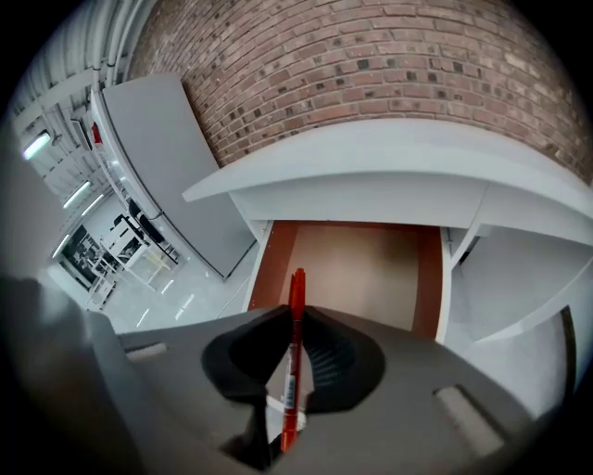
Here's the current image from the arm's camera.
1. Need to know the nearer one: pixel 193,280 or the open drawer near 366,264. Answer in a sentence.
Checking pixel 193,280 against the open drawer near 366,264, the one with less depth is the open drawer near 366,264.
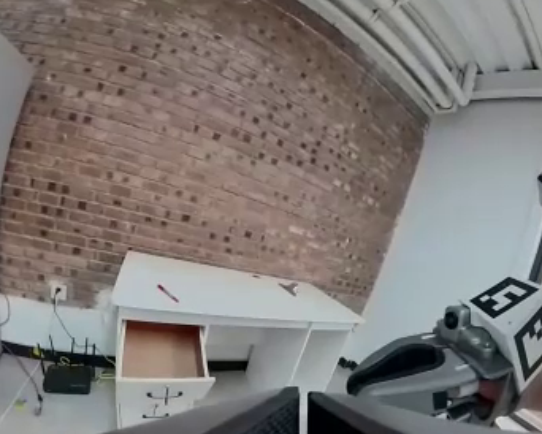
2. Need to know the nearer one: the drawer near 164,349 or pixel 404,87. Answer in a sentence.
Checking the drawer near 164,349 against pixel 404,87, the one with less depth is the drawer near 164,349.
